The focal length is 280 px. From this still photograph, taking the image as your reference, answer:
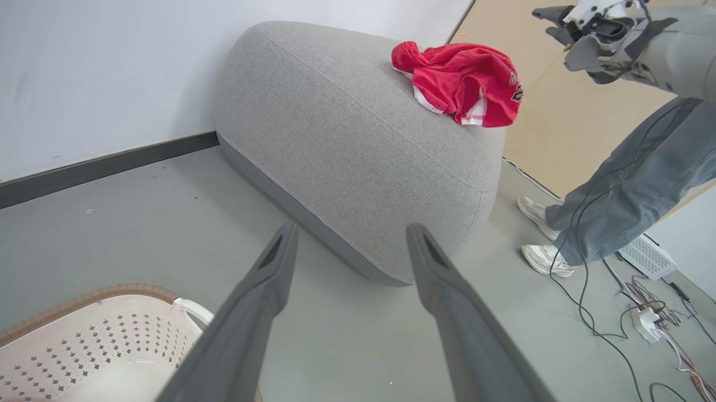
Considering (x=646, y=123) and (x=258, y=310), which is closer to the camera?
(x=258, y=310)

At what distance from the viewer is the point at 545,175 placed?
5.567 feet

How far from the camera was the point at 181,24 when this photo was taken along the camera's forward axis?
0.421 metres

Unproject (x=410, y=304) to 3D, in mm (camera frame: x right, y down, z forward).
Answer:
(114, 245, 614)

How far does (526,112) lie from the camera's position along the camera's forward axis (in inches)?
64.03

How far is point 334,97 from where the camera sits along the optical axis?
1.397 feet

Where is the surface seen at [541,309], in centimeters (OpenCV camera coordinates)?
(55.8, 35.0, 82.7)

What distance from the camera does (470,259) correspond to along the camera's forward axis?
0.841 meters

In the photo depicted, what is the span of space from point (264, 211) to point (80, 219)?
0.304 meters

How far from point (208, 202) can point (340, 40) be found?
0.417m

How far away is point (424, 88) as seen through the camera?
1.455 ft

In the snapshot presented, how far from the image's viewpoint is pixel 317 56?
1.459 ft

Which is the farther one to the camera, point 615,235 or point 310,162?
point 615,235

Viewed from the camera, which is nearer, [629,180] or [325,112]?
[325,112]

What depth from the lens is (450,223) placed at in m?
0.415

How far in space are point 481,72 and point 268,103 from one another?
0.355 metres

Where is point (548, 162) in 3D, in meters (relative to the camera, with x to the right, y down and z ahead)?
(1.161, -0.198, 1.667)

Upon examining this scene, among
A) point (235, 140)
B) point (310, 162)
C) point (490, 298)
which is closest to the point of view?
point (310, 162)

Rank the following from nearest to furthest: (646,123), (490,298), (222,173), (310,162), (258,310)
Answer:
(258,310) < (310,162) < (222,173) < (490,298) < (646,123)

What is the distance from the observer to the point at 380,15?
865 millimetres

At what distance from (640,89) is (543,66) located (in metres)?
0.488

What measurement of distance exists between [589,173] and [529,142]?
1.254 ft

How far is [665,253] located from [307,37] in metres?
2.124
